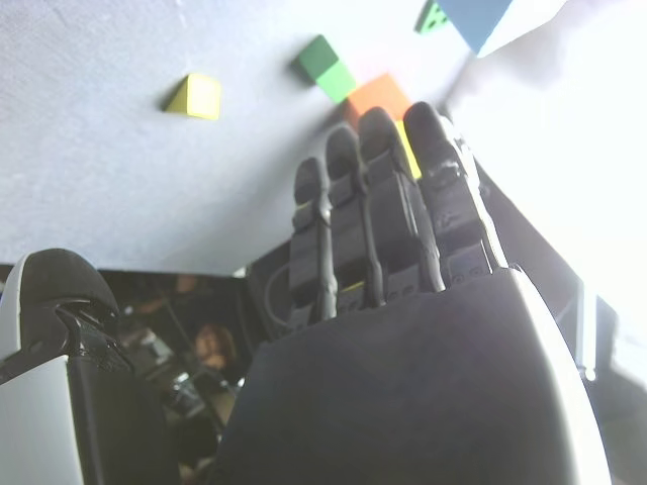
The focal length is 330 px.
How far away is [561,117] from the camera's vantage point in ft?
1.678

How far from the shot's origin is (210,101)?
0.904ft

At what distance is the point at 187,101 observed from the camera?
254 mm

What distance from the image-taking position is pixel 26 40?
0.164 m

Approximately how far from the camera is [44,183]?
9.72 inches

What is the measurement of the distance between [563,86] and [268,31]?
44.5 cm

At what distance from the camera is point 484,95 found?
570 millimetres

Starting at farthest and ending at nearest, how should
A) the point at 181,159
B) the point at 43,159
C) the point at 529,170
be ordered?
the point at 529,170 → the point at 181,159 → the point at 43,159

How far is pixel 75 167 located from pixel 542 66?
584 millimetres

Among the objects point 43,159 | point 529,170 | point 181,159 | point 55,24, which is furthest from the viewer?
point 529,170

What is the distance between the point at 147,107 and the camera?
249mm

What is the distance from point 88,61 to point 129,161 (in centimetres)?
10.3

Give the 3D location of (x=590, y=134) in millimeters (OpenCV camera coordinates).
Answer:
(370, -187, 498)

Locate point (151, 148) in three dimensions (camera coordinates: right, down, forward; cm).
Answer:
(-16.9, -9.5, 28.7)

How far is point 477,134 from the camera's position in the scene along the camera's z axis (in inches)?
24.81

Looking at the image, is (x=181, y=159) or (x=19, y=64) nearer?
(x=19, y=64)

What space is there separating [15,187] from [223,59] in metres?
0.178

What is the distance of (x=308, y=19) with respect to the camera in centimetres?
27.5

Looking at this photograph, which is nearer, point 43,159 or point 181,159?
point 43,159

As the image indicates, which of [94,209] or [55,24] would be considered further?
[94,209]

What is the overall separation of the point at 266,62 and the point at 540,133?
0.471 meters

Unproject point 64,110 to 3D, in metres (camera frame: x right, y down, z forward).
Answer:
(-0.181, -0.095, 0.210)

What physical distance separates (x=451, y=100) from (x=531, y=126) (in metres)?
0.152
